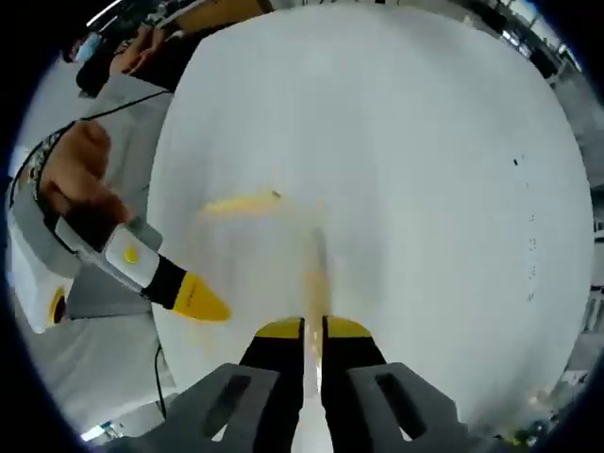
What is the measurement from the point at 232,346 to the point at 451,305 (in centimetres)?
27.1

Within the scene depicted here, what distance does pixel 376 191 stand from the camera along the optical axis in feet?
0.66

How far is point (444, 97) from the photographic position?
19.7cm

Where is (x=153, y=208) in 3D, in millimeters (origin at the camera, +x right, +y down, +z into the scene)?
(-233, -32, 231)

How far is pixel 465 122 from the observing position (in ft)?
0.63

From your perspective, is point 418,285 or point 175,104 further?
point 175,104

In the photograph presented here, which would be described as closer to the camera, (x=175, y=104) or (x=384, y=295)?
(x=384, y=295)

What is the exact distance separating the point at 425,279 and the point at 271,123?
10.07 inches

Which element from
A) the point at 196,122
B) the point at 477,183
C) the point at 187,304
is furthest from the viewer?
the point at 196,122

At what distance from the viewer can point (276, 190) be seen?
0.21 m

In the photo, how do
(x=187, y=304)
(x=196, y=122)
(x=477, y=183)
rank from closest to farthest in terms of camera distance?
1. (x=187, y=304)
2. (x=477, y=183)
3. (x=196, y=122)

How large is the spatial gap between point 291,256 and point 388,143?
0.17m

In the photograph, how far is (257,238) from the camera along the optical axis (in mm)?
210

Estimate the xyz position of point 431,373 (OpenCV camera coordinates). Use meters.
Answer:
(0.163, 0.191, 0.176)

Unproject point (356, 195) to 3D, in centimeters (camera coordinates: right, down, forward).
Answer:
(4.9, -3.5, 20.2)

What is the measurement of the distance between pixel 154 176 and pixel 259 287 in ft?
0.79

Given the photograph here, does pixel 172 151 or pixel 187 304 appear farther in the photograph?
pixel 172 151

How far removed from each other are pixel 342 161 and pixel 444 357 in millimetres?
281

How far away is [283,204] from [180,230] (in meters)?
0.14

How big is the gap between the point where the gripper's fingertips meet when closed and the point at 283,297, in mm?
85

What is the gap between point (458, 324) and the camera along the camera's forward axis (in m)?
0.18

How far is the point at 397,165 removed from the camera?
7.84 inches

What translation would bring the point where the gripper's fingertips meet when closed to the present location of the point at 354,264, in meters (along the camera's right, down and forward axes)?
(0.034, -0.020, 0.070)

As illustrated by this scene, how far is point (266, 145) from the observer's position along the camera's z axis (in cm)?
21.6

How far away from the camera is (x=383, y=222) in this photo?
197 millimetres

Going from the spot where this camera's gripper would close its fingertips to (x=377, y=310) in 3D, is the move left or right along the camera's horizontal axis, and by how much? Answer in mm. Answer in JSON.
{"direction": "right", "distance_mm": 60}

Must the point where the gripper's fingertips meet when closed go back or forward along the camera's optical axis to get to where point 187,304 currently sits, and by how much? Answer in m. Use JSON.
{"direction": "back", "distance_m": 0.048}
